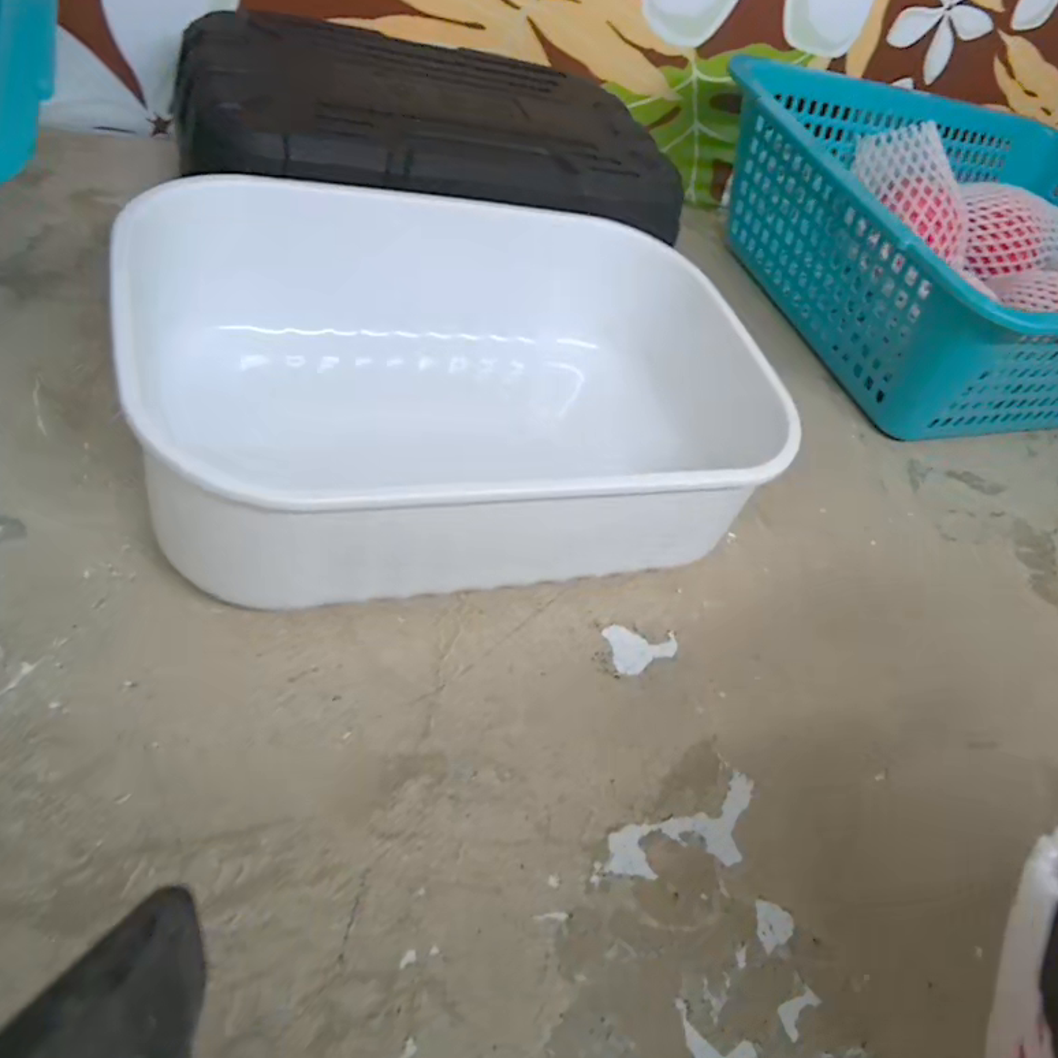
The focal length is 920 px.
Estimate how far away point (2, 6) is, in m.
0.304
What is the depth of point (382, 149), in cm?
40.5
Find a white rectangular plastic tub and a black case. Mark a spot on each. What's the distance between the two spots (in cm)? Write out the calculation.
White rectangular plastic tub: pixel (443, 395), depth ≈ 40.2 cm
Black case: pixel (306, 100), depth ≈ 41.2 cm
Difference in the image plane ≈ 13.9 cm
Depth difference = 41.2 − 40.2 = 1.0 cm
Total distance = √(difference in the image plane² + depth difference²) = √(13.9² + 1.0²) = 13.9 cm
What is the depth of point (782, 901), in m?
0.290
